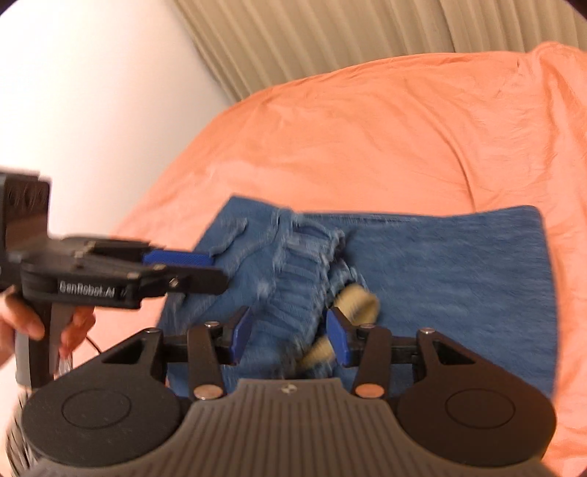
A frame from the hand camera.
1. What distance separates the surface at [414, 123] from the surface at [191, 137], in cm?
143.7
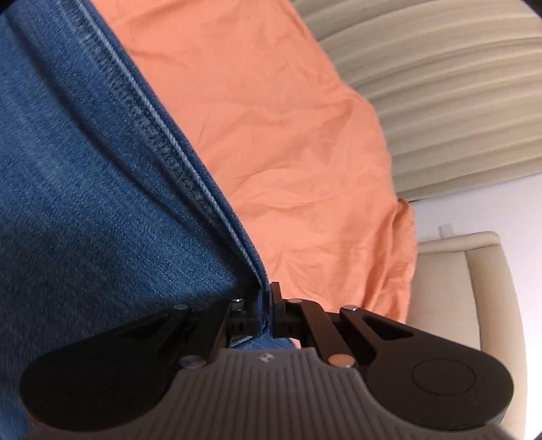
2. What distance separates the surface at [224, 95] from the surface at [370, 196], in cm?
30.6
